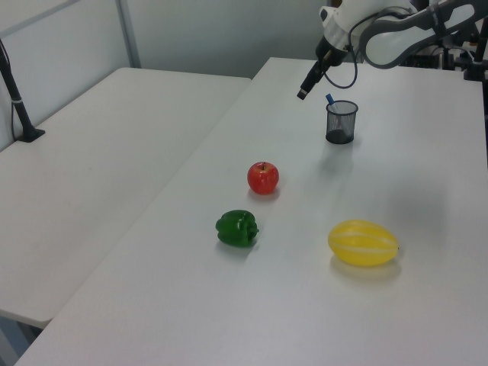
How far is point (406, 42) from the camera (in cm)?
91.8
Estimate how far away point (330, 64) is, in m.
1.121
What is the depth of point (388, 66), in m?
0.968
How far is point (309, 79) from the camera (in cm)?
113.2
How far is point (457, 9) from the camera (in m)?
0.856
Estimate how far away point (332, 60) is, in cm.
111.1
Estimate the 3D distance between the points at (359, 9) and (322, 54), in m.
0.148
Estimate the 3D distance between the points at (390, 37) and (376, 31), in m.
0.031
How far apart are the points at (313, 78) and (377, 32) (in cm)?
22.5
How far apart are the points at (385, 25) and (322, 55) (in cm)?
21.0
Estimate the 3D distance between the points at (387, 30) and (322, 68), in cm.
23.2
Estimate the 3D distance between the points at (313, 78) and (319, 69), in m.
0.028
